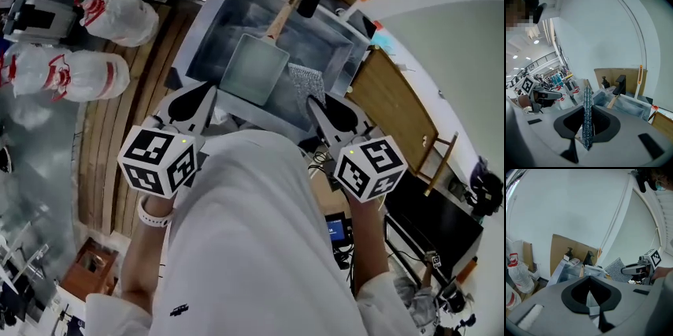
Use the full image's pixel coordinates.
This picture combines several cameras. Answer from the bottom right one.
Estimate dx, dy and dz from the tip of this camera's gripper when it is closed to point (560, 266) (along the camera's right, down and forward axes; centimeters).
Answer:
(-25.8, 6.9, 27.1)

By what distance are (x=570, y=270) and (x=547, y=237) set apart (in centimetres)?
48.4

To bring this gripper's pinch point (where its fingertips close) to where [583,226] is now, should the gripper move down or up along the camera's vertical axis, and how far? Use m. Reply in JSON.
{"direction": "up", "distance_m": 0.332}

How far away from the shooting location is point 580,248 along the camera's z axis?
21.76 inches

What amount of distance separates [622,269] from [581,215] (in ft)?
1.899

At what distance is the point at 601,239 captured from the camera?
572 millimetres

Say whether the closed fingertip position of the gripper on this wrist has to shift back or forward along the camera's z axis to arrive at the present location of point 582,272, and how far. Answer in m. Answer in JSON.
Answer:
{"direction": "forward", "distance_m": 0.339}

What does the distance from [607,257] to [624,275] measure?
606 millimetres

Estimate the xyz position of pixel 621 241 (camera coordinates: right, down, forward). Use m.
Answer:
(0.533, -0.178, 0.718)

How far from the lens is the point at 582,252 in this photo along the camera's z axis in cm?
57.4

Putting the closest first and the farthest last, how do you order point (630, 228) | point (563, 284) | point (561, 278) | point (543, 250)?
1. point (563, 284)
2. point (561, 278)
3. point (543, 250)
4. point (630, 228)

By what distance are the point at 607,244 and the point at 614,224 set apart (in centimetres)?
25.7

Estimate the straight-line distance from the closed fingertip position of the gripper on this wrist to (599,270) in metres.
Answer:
0.496

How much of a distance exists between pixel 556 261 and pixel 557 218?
20.94 inches

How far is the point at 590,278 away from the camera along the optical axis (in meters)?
0.095

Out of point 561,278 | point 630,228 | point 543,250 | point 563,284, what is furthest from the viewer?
point 630,228

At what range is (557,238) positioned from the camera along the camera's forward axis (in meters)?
0.481

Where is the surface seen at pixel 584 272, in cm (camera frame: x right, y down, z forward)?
(-5.9, 22.6, 51.8)

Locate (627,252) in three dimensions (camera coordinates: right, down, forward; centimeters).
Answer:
(74.6, 0.4, 82.5)

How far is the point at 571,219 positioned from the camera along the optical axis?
0.442 meters

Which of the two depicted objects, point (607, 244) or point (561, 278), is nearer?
point (561, 278)

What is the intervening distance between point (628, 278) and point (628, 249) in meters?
0.855

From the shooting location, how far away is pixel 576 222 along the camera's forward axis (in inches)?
18.28

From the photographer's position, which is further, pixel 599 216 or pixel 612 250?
pixel 612 250

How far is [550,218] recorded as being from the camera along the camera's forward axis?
392 millimetres

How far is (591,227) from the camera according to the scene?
508 millimetres
